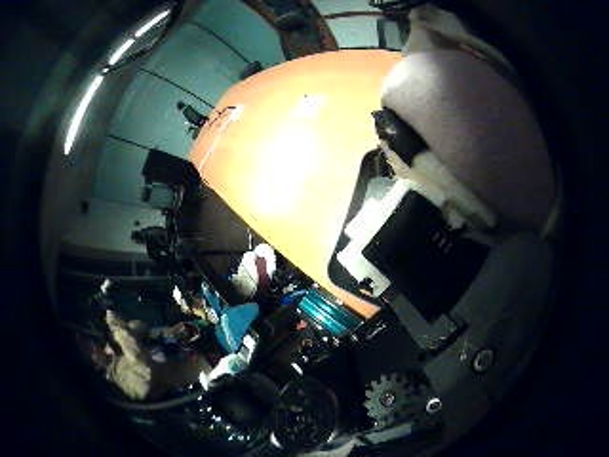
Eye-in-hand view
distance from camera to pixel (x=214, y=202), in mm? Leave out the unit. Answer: 2375
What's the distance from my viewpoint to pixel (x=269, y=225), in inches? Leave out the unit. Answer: 24.3
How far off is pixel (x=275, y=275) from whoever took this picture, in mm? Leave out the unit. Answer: 1177
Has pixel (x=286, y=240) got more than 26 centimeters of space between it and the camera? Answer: Yes
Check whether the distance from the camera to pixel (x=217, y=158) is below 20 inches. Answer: No
